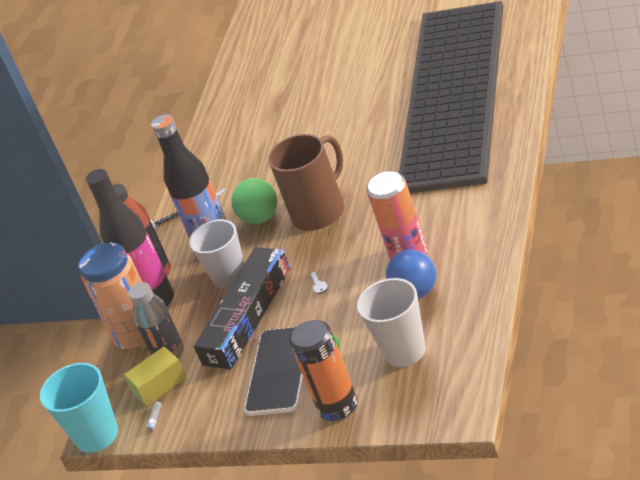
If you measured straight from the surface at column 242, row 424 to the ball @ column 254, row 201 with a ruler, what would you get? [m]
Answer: About 0.38 m
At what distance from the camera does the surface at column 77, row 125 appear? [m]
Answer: About 4.40 m
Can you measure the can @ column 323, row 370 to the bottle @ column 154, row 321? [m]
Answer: About 0.29 m
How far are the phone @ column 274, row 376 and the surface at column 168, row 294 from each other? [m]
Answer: About 0.25 m
